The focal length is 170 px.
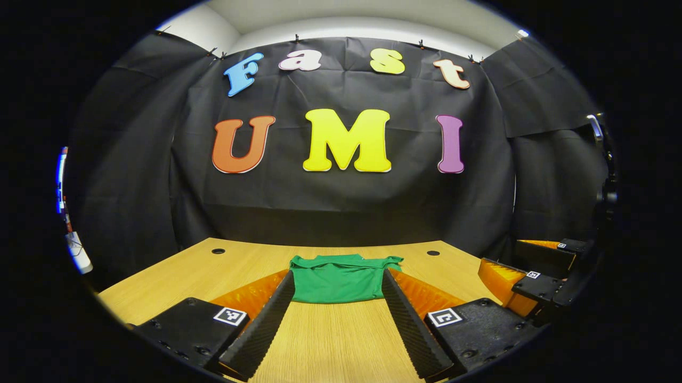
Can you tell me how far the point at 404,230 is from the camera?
63.7cm

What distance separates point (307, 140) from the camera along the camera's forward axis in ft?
1.888

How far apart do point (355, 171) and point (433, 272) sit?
0.460 m

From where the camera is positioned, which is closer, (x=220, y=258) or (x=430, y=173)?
(x=220, y=258)

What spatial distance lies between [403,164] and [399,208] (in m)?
0.195

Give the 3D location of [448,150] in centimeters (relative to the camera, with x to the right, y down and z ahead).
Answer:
(47.9, -21.8, 61.8)

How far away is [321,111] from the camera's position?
0.573 m

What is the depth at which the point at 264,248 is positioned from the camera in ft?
1.854

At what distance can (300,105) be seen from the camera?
1.854 ft

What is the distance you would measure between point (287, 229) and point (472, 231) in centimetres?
83.6

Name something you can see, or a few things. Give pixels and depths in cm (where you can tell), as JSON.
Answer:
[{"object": "folded green shirt", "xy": [341, 279], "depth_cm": 39.1}, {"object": "table", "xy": [176, 271]}]

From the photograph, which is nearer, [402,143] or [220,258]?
[220,258]

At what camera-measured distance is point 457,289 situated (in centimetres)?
28.9

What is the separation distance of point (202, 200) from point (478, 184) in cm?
121.6

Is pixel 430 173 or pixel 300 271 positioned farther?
pixel 430 173

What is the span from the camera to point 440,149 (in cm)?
61.7

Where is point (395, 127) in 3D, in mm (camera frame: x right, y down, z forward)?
(220, -300, 599)

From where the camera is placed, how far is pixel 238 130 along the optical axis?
546mm
